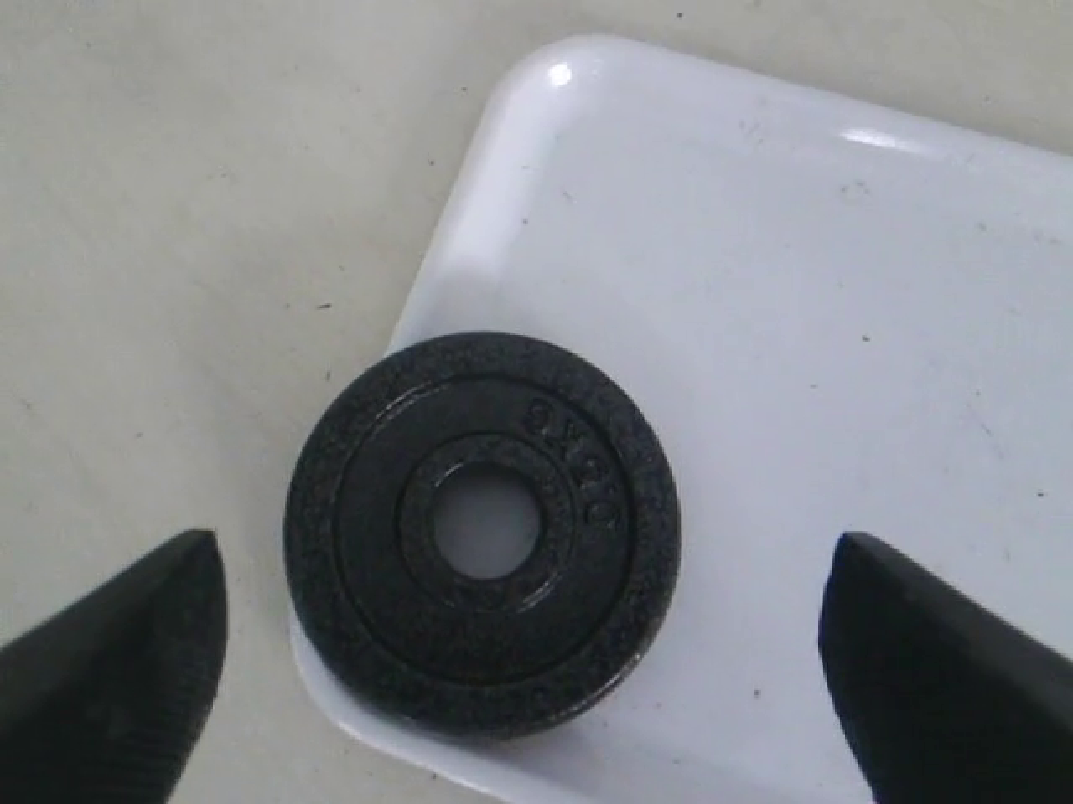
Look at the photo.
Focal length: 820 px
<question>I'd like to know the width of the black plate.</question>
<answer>Approximately 8.9cm.</answer>
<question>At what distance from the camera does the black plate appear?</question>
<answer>Approximately 18.7cm.</answer>
